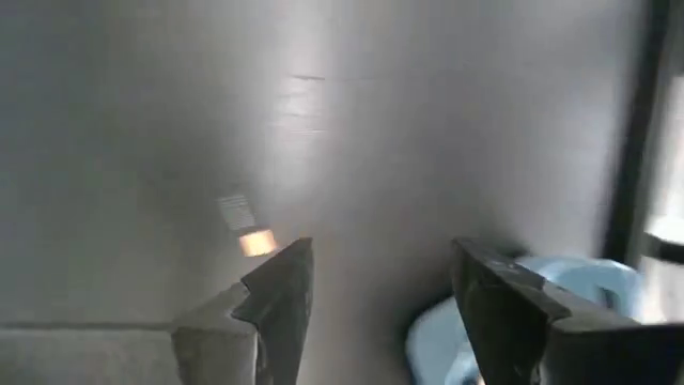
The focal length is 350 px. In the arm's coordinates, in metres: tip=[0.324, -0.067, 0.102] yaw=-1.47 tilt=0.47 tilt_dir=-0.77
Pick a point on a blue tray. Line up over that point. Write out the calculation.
Blue tray: at (575, 275)
Where the gripper would land: (300, 215)
Offset right in the picture ≈ 0.208 m
Offset up in the picture ≈ -0.051 m
Picture right, in the arm's axes = (cos(yaw), sin(yaw)) = (cos(-1.47), sin(-1.47)) = (0.101, -0.995)
Picture up, in the arm's axes = (-sin(yaw), cos(yaw)) = (0.995, 0.101)
Move = offset right × picture right + offset up × picture up = 0.208 × (0.101, -0.995) + (-0.051) × (0.995, 0.101) = (-0.030, -0.212) m
New position = tip + move = (0.324, -0.067) + (-0.030, -0.212) = (0.294, -0.279) m
Distance to move = √((-0.030)² + (-0.212)²) = 0.214 m
Lined up before the move (within 0.02 m)? 0.214 ≥ 0.02, so no
